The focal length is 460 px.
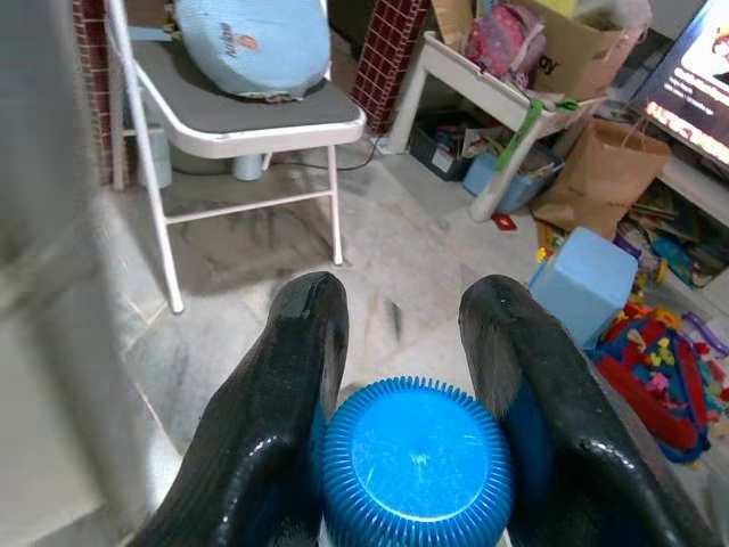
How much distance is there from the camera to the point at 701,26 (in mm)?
1477

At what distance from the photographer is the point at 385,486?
61 mm

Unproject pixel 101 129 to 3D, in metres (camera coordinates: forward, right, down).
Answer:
(1.039, -0.590, -0.310)

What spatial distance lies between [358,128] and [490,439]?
0.908 m

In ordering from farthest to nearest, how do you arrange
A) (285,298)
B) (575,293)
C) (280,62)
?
(575,293), (280,62), (285,298)

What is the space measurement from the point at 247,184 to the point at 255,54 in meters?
0.543

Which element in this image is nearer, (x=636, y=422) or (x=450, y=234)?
(x=636, y=422)

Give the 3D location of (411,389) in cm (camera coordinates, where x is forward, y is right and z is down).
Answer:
(7.7, 0.8, 2.0)

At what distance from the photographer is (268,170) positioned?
4.578 feet

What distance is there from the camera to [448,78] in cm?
141.3

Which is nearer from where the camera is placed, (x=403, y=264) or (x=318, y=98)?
(x=318, y=98)

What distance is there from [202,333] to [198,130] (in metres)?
0.423

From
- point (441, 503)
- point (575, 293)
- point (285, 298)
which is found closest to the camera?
point (441, 503)

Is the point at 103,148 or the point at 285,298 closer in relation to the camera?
the point at 285,298

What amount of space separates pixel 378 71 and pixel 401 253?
693mm

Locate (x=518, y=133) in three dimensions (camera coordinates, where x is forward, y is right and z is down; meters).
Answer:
(1.308, 0.437, -0.376)

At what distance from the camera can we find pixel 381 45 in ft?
5.079

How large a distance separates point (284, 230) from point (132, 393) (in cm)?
54.8

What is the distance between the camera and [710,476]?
1.083 meters

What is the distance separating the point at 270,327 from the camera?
82mm

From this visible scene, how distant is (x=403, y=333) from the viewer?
3.679 feet

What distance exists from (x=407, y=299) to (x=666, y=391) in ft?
2.312

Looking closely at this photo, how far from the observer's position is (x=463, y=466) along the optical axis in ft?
0.209
